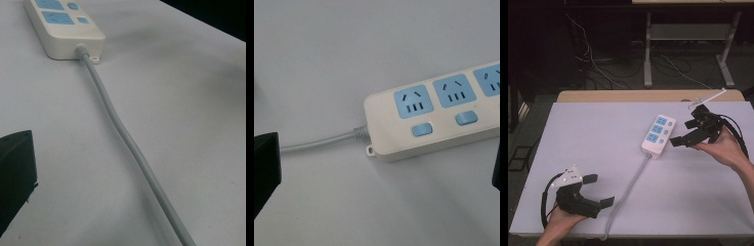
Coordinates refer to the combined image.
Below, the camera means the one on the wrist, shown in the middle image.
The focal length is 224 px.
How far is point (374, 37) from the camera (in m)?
0.32
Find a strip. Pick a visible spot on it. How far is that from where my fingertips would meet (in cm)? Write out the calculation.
Where the fingertips would meet: at (381, 136), depth ≈ 11.2 cm
Strip: at (456, 110), depth ≈ 21.4 cm
Forward = object depth − fingertip depth = 21.4 − 11.2 = 10.2 cm
Right of the fingertips ≈ 8.1 cm
Down from the fingertips ≈ -1.9 cm
Straight-line distance = √(forward² + right² + down²) = √(10.2² + 8.1² + (-1.9)²) = 13.2 cm
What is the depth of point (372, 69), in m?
0.29
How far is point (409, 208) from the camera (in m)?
0.21
